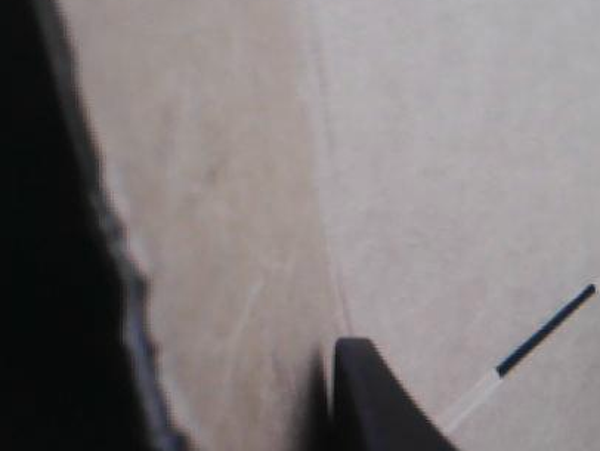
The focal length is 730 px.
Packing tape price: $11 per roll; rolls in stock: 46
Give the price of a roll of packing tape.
A roll of packing tape costs $11.

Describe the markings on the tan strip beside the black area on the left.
It has faint, pale scratch-like streaks.

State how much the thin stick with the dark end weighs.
I can't tell its weight from a photo.

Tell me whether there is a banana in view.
No, there isn't.

Work out how far the point @ (489, 105) is from the camera's viewpoint. (Unit: inches)
7.7 inches

